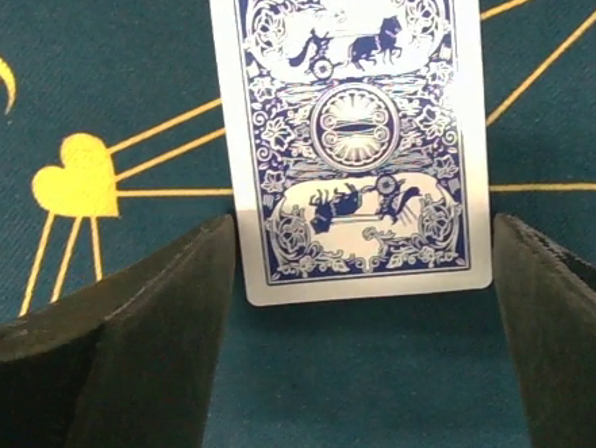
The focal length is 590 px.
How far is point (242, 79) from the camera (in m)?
0.145
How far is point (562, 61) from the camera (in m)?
0.143
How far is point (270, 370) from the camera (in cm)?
15.8
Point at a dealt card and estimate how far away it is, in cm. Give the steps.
Pixel: (346, 16)
Opposite edges: (225, 131), (483, 108)
Size in pixels = sqrt((483 - 225)^2 + (131 - 108)^2) = 259 px
True size: about 6.4 cm
Distance = focal length * true size / size in pixels = 590 * 6.4 / 259 = 14.6 cm
